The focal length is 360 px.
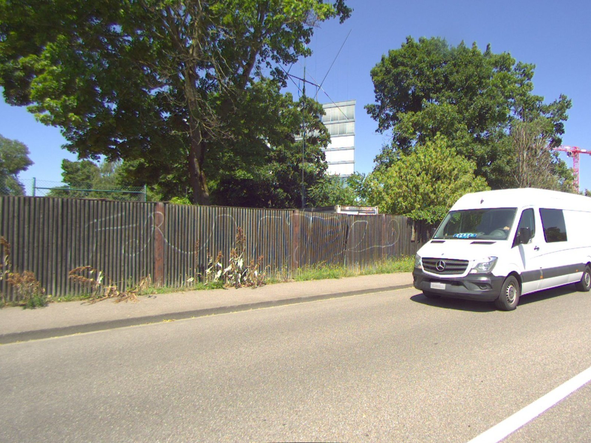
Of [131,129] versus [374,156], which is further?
[374,156]

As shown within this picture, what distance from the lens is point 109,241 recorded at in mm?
8332

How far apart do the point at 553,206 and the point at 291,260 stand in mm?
7049

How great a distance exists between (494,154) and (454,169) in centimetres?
569

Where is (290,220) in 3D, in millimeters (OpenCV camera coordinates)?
(-143, -25, 11123)

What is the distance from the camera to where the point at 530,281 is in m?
7.79

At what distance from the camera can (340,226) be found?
12.0 meters

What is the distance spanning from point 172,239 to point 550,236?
9115mm

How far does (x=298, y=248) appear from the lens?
37.0 feet

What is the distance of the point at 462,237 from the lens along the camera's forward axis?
27.0ft

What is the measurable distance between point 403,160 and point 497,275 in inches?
588

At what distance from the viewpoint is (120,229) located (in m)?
8.49

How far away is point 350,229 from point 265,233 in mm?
3359

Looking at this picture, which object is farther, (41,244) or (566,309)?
(41,244)

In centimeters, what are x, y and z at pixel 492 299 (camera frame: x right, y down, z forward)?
(442, 168, 798)

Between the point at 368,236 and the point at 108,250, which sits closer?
the point at 108,250

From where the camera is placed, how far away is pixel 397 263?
1332cm

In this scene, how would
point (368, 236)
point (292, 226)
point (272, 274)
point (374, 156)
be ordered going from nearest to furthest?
point (272, 274) < point (292, 226) < point (368, 236) < point (374, 156)

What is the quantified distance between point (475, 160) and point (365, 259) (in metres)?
15.3

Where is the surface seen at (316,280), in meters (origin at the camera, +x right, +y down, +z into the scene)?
(0.62, 1.62, 10.46)

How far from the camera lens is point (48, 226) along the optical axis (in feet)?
25.4

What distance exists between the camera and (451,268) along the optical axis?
7755mm

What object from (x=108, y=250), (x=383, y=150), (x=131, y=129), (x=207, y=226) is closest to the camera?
(x=108, y=250)
